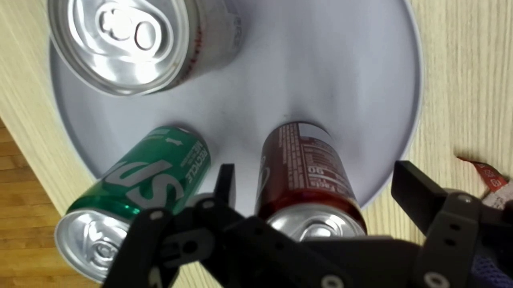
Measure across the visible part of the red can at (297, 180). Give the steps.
Actual span ≈ 4.9 cm
Endpoints: (258, 184), (347, 177)
Span in the image = √((347 − 258)² + (184 − 177)²) = 89 px
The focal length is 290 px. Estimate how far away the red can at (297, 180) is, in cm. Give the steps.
Distance from the camera = focal length × actual span / span in the image = 290 × 4.9 / 89 = 16.0 cm
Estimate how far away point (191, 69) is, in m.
0.12
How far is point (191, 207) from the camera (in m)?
0.12
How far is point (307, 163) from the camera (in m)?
0.16
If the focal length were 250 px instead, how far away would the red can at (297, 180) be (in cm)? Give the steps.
Distance from the camera = focal length × actual span / span in the image = 250 × 4.9 / 89 = 13.8 cm
